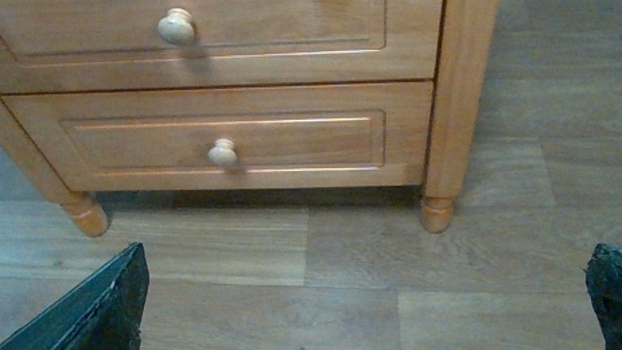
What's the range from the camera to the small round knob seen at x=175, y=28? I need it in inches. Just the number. 14.6
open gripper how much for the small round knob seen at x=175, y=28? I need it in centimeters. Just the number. 2.4
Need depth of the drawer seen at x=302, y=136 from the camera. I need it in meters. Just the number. 0.485
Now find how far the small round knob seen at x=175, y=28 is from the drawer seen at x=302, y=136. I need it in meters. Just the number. 0.160
